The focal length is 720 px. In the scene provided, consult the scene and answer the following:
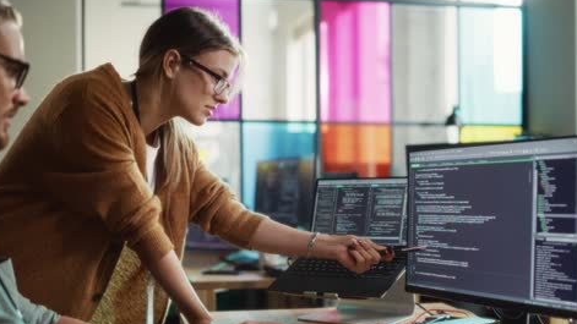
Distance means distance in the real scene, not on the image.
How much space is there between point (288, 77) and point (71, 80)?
281 centimetres

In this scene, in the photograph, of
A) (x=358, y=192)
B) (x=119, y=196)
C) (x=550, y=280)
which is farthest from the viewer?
(x=358, y=192)

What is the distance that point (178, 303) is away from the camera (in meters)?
1.83

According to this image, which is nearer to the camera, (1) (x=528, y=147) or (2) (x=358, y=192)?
(1) (x=528, y=147)

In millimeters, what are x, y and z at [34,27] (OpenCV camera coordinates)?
(-1401, -742, 4050)

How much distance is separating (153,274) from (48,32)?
103 inches

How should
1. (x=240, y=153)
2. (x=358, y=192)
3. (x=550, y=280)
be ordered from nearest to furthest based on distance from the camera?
(x=550, y=280), (x=358, y=192), (x=240, y=153)

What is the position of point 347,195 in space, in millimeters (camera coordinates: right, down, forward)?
(174, 98, 2129)

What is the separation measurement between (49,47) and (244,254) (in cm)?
160

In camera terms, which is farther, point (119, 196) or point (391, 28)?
point (391, 28)

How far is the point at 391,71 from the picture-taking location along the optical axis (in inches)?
187

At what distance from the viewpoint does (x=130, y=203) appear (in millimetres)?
1735

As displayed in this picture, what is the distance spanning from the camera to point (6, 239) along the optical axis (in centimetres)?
180

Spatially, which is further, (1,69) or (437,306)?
(437,306)

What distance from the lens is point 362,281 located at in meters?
1.93

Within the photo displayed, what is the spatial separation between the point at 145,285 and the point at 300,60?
281 cm

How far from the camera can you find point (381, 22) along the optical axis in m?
4.77

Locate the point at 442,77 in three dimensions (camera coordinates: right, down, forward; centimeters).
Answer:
(103, -56, 482)

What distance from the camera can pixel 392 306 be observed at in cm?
201

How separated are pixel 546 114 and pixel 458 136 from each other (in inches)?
23.9

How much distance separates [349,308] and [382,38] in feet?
9.80

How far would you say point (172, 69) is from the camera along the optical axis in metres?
1.95

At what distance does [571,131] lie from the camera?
4.46 meters
